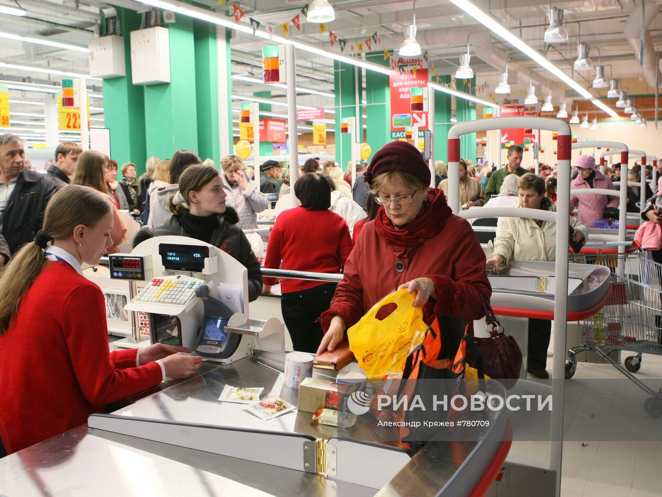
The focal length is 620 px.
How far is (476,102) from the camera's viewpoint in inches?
908

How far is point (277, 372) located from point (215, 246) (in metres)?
0.64

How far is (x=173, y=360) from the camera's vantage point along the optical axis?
2389 mm

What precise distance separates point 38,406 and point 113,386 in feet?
0.78

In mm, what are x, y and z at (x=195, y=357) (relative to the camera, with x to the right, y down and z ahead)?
(-532, 427, 2451)

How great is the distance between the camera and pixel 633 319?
13.1 ft

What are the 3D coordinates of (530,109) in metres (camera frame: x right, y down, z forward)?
(6.17, -4.29, 19.20)

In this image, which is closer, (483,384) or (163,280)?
(483,384)

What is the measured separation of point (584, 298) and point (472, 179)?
4.76m

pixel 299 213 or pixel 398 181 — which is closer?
pixel 398 181

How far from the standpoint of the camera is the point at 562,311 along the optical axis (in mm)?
2636

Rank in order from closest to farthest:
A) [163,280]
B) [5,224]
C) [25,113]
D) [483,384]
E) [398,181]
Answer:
[483,384] < [398,181] < [163,280] < [5,224] < [25,113]

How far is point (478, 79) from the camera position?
81.9 feet

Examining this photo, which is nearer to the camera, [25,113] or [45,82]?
[45,82]

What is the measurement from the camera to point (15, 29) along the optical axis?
13705 mm

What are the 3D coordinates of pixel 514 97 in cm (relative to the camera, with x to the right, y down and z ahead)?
(616, -505, 2086)

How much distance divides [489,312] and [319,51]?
9.17m

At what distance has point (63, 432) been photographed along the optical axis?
204 centimetres

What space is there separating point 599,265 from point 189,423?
343cm

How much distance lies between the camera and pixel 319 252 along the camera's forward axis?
13.6 feet

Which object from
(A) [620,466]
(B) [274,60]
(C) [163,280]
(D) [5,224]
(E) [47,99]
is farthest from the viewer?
(E) [47,99]

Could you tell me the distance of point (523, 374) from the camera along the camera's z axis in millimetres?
3987

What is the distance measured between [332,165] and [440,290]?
8.11m
